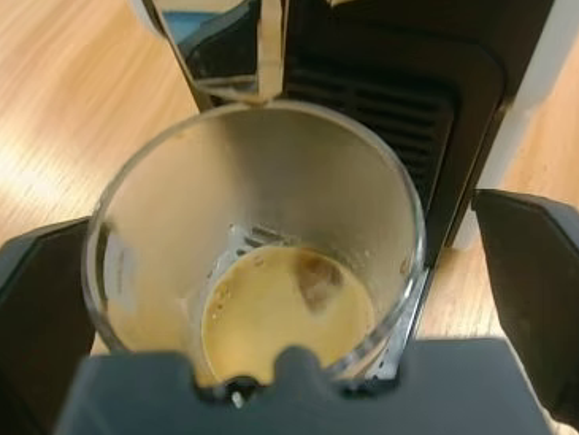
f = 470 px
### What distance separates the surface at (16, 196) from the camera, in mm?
252 millimetres

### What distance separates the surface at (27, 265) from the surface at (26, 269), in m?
0.001 metres

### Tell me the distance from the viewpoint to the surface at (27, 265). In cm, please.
8.8 centimetres

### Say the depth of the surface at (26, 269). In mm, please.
87 millimetres

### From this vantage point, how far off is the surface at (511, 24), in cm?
9.0 centimetres

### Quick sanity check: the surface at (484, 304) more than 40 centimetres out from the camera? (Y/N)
N

